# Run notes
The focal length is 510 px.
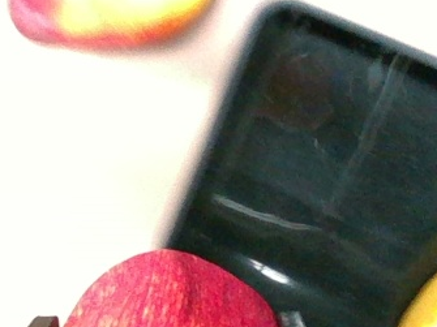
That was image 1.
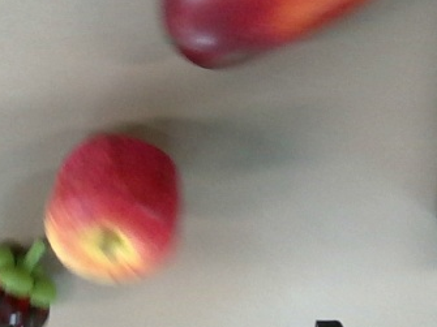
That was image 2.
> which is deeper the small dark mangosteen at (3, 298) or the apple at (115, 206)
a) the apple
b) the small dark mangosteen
b)
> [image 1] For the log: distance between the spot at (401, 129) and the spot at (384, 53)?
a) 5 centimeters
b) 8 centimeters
a)
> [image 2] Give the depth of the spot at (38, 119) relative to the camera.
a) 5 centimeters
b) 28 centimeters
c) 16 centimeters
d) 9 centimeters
b)
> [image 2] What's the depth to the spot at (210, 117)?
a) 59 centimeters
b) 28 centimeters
b)
